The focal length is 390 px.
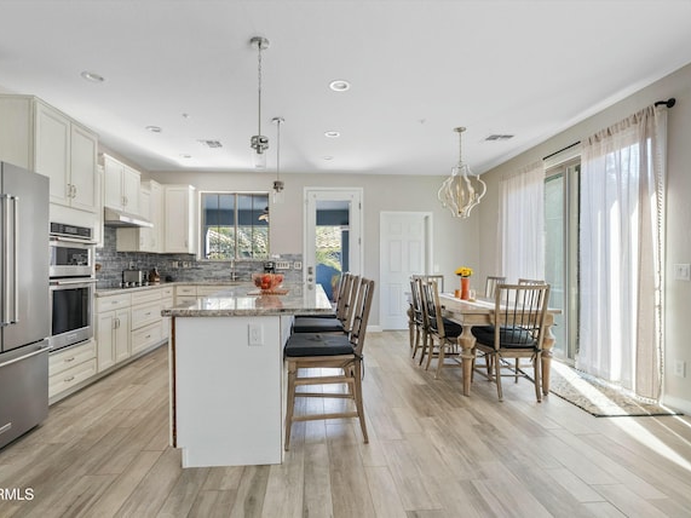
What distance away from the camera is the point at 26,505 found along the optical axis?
5.92 ft

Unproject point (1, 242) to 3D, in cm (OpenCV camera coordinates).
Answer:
(-207, -10, 227)

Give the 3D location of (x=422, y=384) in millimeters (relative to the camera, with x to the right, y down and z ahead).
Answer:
(726, 1181, 3686)

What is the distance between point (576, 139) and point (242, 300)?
392cm

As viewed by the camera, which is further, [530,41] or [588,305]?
[588,305]

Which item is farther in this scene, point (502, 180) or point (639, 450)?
point (502, 180)

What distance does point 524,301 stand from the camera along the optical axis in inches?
128

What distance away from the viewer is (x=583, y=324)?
4049 millimetres

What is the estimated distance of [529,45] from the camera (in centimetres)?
267

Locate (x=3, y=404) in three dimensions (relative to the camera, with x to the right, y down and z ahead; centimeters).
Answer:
(-207, 88, 228)

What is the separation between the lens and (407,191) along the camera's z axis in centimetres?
664

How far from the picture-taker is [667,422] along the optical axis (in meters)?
2.83

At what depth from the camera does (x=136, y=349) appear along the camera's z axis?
4.43 meters

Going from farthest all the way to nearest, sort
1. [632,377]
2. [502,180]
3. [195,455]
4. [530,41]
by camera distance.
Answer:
[502,180]
[632,377]
[530,41]
[195,455]

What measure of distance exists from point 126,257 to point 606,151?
5.92 meters

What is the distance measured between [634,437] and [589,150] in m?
2.67

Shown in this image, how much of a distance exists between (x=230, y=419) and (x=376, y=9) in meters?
2.50

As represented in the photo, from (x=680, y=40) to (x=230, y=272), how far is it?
572 cm

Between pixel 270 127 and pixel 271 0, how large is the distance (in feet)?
6.76

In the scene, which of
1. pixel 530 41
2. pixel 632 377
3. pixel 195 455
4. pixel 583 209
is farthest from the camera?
pixel 583 209

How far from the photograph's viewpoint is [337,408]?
304 cm

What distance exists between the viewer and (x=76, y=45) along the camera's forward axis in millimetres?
2570

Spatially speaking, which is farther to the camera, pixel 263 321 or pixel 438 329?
pixel 438 329
